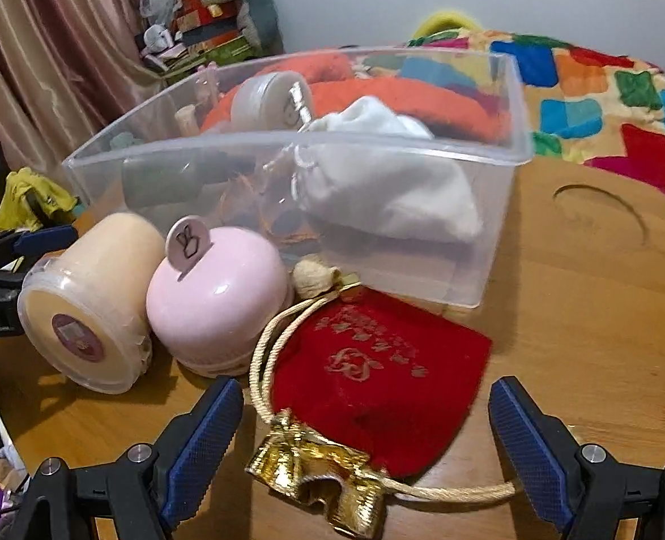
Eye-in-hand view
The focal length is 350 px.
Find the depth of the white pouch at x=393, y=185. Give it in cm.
Looks like 10.7 cm.
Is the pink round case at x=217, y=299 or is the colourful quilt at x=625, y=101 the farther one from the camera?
My answer is the colourful quilt.
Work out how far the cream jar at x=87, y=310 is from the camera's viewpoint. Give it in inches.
Looks like 4.2 in.
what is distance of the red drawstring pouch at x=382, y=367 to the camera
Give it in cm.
Close to 10.8 cm.
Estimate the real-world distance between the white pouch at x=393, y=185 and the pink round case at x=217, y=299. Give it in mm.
That's roughly 70 mm.
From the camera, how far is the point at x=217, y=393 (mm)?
It's roughly 97 mm from the lens.
